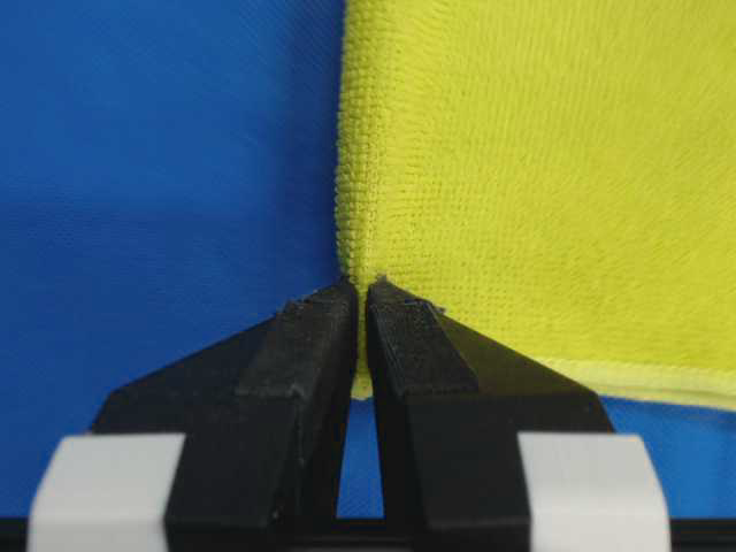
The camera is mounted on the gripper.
- the point at (242, 224) distance from lens: 16.2 cm
- Euclidean the point at (421, 186)–the point at (577, 99): 4.2 cm
- Euclidean distance the point at (242, 224) to the point at (654, 53): 10.4 cm
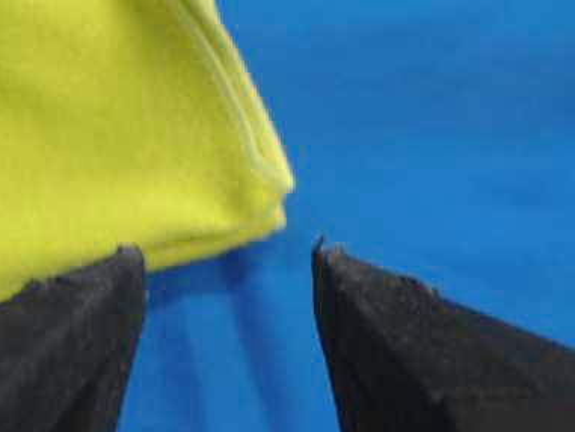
- the point at (175, 18) distance from lens: 35.8 cm
- Euclidean the point at (175, 18)–the point at (479, 77): 12.5 cm
- Euclidean distance the point at (279, 431) to the point at (68, 46): 16.5 cm
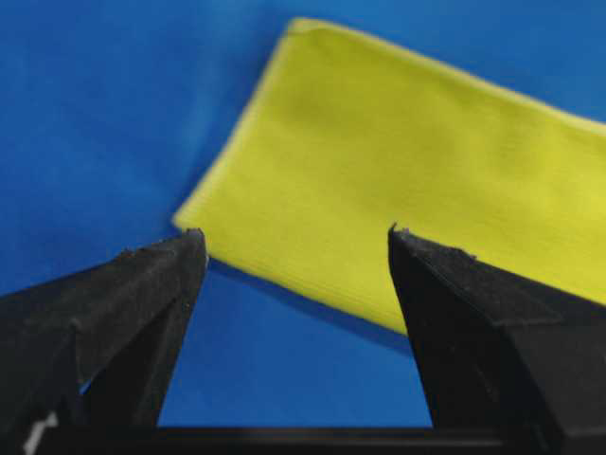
- the point at (49, 26) distance from lens: 31.8 cm
- Euclidean the point at (596, 94)–the point at (21, 30): 30.1 cm
- Euclidean distance the point at (266, 163) to the point at (383, 336): 9.4 cm
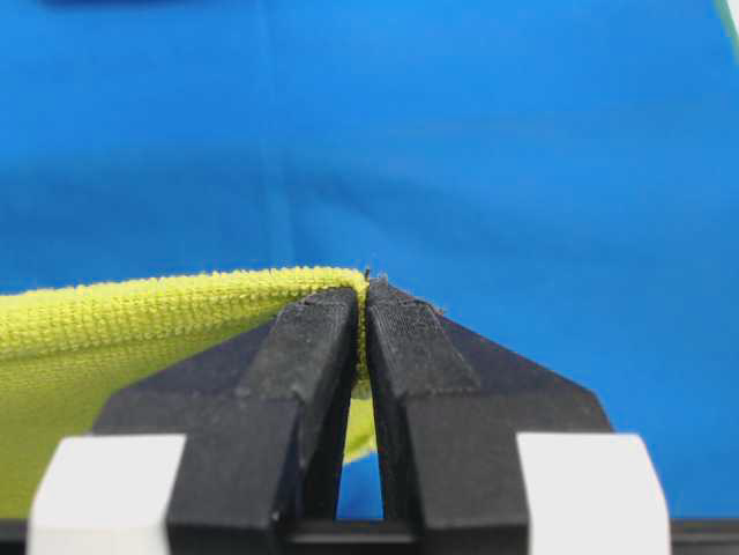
- the point at (229, 158) distance from lens: 30.5 cm
- Euclidean the point at (218, 139)–the point at (52, 176): 6.9 cm
- Euclidean distance the point at (177, 96) to the point at (213, 228): 6.9 cm
